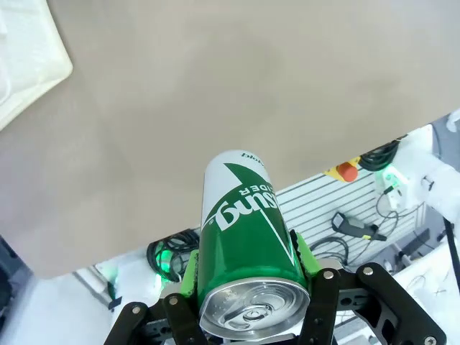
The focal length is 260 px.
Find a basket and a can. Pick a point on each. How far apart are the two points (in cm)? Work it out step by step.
Basket: pixel (29, 65), depth ≈ 29.4 cm
Can: pixel (248, 245), depth ≈ 10.9 cm
Offset in the image plane ≈ 38.6 cm
Depth offset = 29.4 − 10.9 = 18.5 cm
Straight-line distance = √(offset in the image plane² + depth offset²) = √(38.6² + 18.5²) = 42.8 cm
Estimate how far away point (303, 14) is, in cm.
33.2
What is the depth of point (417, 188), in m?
0.533
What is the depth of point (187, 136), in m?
0.400
